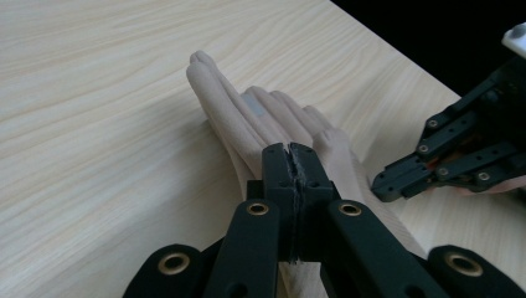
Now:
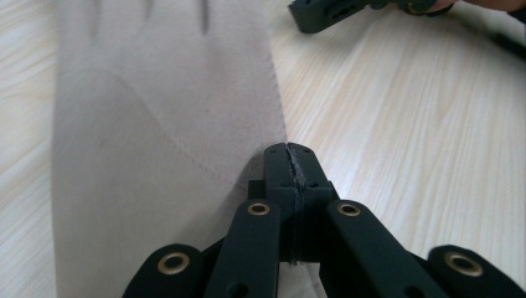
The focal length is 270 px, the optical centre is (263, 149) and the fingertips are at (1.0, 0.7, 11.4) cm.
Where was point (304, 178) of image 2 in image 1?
[427, 256]
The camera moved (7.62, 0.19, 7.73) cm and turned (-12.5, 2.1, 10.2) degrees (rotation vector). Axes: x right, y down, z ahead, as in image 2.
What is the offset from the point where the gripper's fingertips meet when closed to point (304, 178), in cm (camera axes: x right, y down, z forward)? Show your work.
In image 1: (427, 256)
Lens distortion: small
Without the rotation = (427, 256) rotated by (12.5, -2.1, -10.2) degrees = (417, 164)
Disparity in x = 417 − 304 = 113 px
Pixels from centre = 417 − 263 = 154 px
Depth = (focal length × move right − pixels from centre × move ahead) ÷ disparity = (270 × 7.62 − 154 × 7.73) ÷ 113 = (2057.4 − 1190.42) ÷ 113 = 866.98 ÷ 113 = 7.7 cm
Right of the camera = (x − centre x) × depth ÷ focal length = (304 − 263) × 7.7 ÷ 270 = 1.2 cm
Down from the camera = (y − centre y) × depth ÷ focal length = (178 − 149) × 7.7 ÷ 270 = 0.8 cm
From the fingertips = (right, down, depth) − fingertips = (1.2, 0.8, 7.7) − (1.0, 0.7, 11.4) = (0.2, 0.1, -3.7) cm
Between the fingers? maybe
